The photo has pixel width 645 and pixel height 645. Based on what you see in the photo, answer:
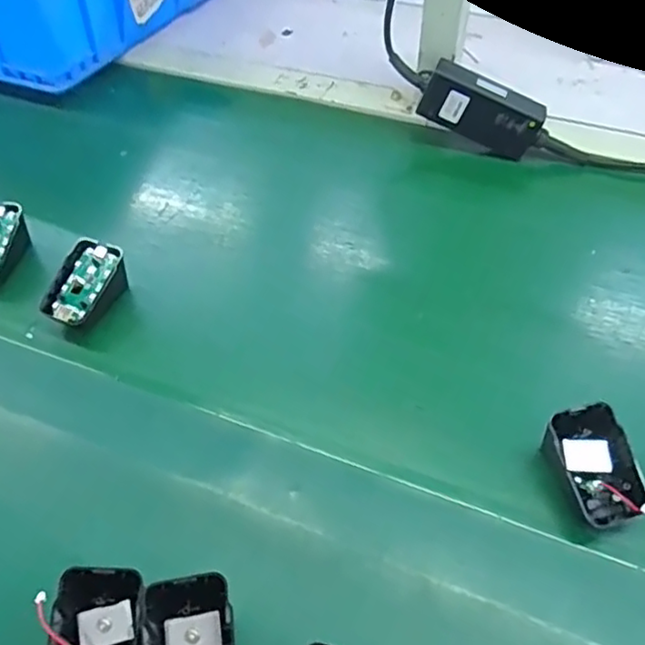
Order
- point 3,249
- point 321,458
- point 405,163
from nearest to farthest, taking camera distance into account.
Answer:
1. point 321,458
2. point 3,249
3. point 405,163

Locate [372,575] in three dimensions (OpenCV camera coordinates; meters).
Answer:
(0.028, 0.142, 0.348)

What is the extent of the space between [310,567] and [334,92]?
543 mm

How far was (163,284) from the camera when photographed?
527mm

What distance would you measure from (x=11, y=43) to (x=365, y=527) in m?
0.66

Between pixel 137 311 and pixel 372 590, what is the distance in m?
0.29

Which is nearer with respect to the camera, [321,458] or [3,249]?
[321,458]

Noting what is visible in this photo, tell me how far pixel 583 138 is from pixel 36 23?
60.4 cm

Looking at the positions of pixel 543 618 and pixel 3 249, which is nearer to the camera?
pixel 543 618

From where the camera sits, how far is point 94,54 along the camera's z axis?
72.7 centimetres

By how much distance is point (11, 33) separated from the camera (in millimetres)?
687

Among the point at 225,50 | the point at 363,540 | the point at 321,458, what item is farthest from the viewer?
the point at 225,50

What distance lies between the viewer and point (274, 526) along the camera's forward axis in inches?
14.59

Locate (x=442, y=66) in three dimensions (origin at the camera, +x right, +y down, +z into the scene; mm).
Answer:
(114, -243, 588)

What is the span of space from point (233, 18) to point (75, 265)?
21.17 inches

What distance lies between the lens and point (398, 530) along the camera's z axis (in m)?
0.36

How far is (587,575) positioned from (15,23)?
0.76 metres

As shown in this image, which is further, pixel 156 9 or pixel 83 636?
pixel 156 9

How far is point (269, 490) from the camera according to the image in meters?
0.39

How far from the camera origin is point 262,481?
0.40 metres

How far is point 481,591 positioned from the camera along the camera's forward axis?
0.34 m

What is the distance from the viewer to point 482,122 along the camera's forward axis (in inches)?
23.73

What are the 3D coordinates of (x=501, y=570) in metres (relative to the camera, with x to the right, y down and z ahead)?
(0.102, 0.141, 0.352)
